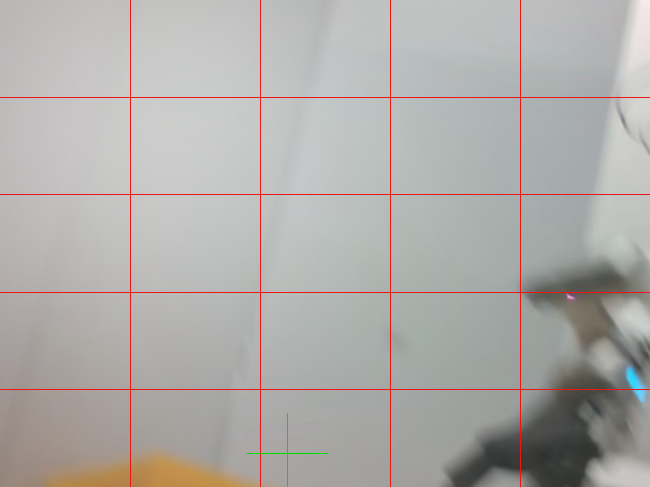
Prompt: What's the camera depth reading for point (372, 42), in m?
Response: 0.827

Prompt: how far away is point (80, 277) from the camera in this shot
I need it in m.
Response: 0.529

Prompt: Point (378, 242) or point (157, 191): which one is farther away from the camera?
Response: point (378, 242)

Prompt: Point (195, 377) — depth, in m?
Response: 0.717

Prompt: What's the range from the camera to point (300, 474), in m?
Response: 0.795

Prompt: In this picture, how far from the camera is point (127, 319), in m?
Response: 0.593

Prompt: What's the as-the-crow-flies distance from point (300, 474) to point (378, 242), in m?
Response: 0.291

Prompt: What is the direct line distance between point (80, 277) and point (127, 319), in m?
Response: 0.077

